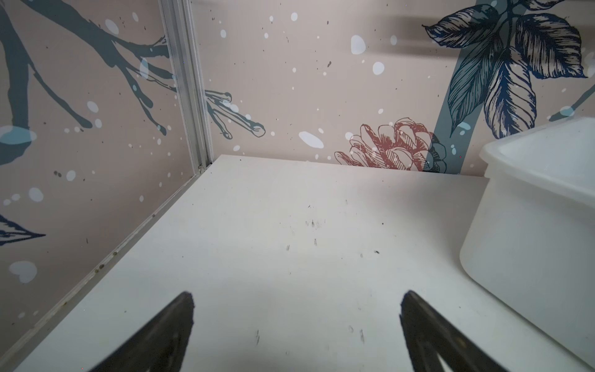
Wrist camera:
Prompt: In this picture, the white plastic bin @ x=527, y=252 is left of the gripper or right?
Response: right

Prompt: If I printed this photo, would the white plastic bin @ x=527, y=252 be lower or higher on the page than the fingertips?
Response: higher

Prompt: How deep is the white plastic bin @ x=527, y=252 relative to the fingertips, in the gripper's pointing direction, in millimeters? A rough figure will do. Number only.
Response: 80

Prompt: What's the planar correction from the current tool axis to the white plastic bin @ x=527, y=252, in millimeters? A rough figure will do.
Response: 213 right, 52 down

